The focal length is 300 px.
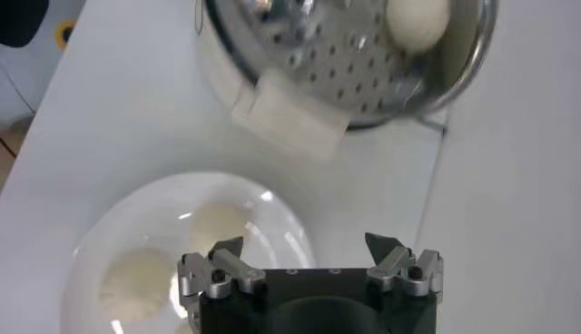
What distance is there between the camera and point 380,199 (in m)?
0.516

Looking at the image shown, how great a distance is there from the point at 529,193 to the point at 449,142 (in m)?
0.177

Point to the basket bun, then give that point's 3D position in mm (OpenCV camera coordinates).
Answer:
(418,21), at (132, -159, 312)

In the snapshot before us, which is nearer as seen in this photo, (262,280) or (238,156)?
(262,280)

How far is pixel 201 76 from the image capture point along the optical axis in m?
0.403

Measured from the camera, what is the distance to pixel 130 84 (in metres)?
0.370

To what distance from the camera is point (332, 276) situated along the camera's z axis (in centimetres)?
15.8

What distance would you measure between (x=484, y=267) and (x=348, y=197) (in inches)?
10.83

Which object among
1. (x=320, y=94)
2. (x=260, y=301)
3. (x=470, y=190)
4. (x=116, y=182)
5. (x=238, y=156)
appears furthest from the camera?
(x=470, y=190)

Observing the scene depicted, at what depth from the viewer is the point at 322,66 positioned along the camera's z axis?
1.011 ft

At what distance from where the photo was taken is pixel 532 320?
1.744 ft

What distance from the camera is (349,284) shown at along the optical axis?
5.97 inches

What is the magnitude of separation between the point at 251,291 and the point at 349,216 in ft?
1.192

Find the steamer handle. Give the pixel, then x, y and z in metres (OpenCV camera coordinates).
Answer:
[290,118], at (-0.001, -0.043, 0.240)

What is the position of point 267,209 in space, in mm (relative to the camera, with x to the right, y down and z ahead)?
(-35, 51, 415)

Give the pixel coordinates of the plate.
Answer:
(273, 219)

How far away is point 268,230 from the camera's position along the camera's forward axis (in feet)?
1.394

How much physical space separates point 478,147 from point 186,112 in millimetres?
503

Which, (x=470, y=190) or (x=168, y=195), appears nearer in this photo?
(x=168, y=195)

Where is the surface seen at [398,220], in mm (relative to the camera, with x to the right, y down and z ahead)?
(187, 84, 531)
